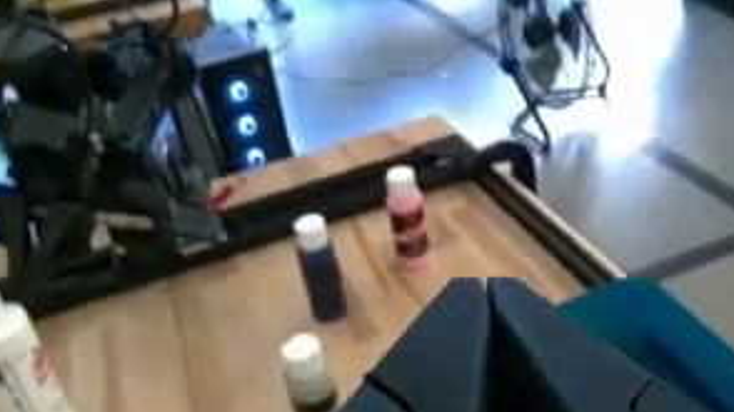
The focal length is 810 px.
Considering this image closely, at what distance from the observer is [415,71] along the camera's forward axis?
3.344 m

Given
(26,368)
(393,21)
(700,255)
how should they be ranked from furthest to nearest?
(393,21)
(700,255)
(26,368)

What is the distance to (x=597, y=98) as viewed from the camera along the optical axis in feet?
9.690

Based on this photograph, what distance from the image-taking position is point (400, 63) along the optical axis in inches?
135.71

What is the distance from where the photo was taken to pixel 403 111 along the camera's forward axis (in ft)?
9.991

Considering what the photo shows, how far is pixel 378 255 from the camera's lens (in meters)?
0.827

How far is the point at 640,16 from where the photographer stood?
3556 millimetres

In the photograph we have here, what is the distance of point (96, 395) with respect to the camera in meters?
0.716

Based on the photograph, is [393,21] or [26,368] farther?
[393,21]

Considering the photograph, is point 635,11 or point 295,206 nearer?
point 295,206

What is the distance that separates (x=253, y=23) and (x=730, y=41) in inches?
89.31

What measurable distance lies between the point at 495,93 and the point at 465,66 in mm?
319

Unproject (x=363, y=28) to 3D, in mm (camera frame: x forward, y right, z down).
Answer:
(3884, -13, -847)

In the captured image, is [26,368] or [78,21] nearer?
[26,368]

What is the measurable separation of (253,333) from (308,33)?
3321 millimetres

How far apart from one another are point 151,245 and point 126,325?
0.086m

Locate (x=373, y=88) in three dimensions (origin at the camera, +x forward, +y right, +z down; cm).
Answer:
(326.7, 2.9, -47.1)

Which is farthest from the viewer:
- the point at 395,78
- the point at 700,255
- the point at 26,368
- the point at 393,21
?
the point at 393,21

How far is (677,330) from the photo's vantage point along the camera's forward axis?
1.940 feet

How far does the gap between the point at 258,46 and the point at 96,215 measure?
1831 millimetres

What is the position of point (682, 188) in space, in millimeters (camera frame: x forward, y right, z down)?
(2362, 938, -53)

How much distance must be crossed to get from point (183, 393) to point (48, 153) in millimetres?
224

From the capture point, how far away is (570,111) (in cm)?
289.3
